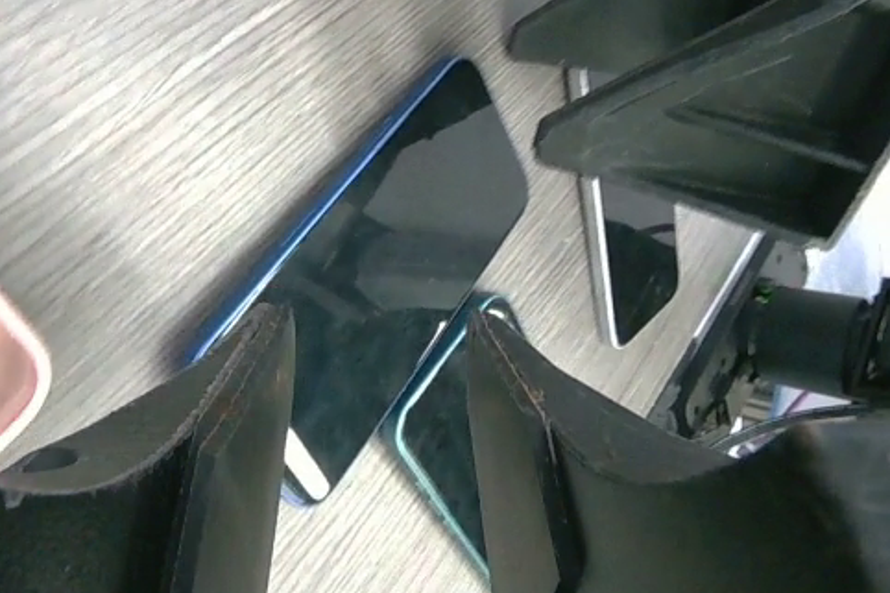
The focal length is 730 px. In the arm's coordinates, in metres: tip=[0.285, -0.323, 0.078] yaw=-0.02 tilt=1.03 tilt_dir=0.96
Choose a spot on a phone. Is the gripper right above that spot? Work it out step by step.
Phone: pixel (388, 248)
Spot straight below the gripper: (213, 285)
Error right in the picture ≈ 0.058 m
Error up in the picture ≈ 0.006 m
Picture right, in the arm's axes = (cos(yaw), sin(yaw)) = (cos(-0.02), sin(-0.02)) = (1.000, -0.020)
Picture up, in the arm's axes = (-sin(yaw), cos(yaw)) = (0.020, 1.000)
Move = error right · picture right + error up · picture up = 0.058 · (1.000, -0.020) + 0.006 · (0.020, 1.000) = (0.058, 0.005) m
New position = tip + move = (0.285, -0.323) + (0.058, 0.005) = (0.343, -0.318) m
Length of the move = √(0.058² + 0.005²) = 0.058 m
Lined up (within 0.02 m)? 0.058 ≥ 0.02, so no
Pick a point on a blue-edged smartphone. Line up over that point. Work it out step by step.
Blue-edged smartphone: pixel (425, 431)
Spot straight below the gripper: (213, 285)
Error right in the picture ≈ 0.075 m
Error up in the picture ≈ -0.058 m
Picture right, in the arm's axes = (cos(yaw), sin(yaw)) = (cos(-0.02), sin(-0.02)) = (1.000, -0.020)
Picture up, in the arm's axes = (-sin(yaw), cos(yaw)) = (0.020, 1.000)
Move = error right · picture right + error up · picture up = 0.075 · (1.000, -0.020) + (-0.058) · (0.020, 1.000) = (0.074, -0.060) m
New position = tip + move = (0.285, -0.323) + (0.074, -0.060) = (0.359, -0.383) m
Length of the move = √(0.074² + (-0.060)²) = 0.095 m
Lined up already (within 0.02 m)? 0.095 ≥ 0.02, so no
